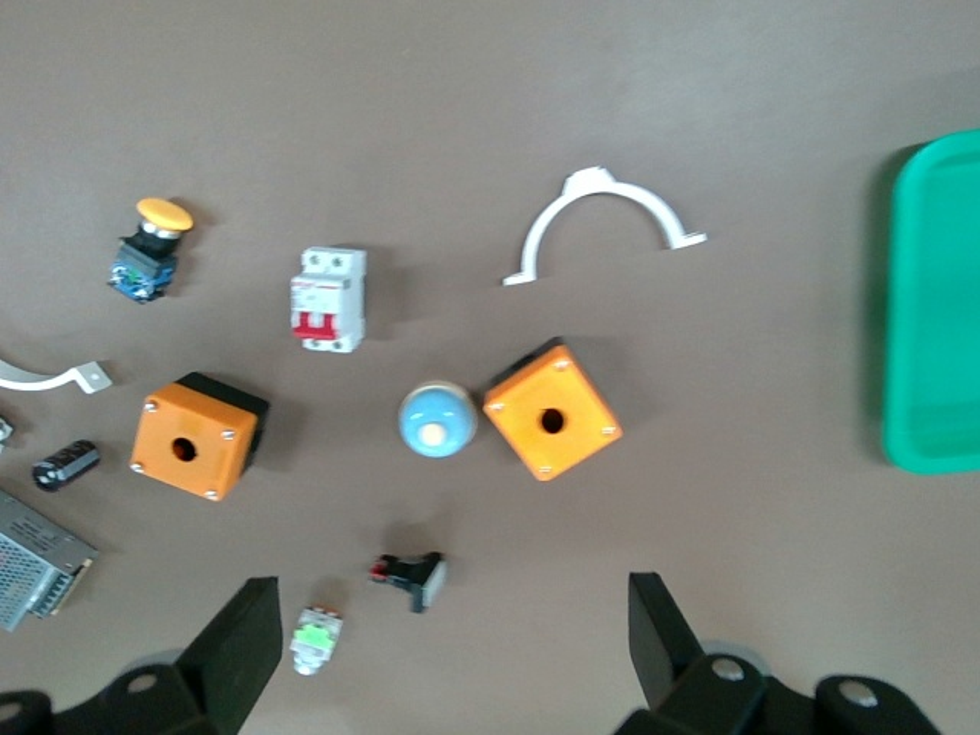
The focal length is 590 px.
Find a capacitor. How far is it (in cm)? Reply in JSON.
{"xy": [66, 466], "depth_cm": 51.4}
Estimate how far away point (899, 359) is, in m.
0.45
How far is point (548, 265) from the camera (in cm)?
47.6
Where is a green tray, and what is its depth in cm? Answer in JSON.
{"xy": [934, 290], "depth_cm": 46.3}
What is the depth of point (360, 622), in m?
0.60
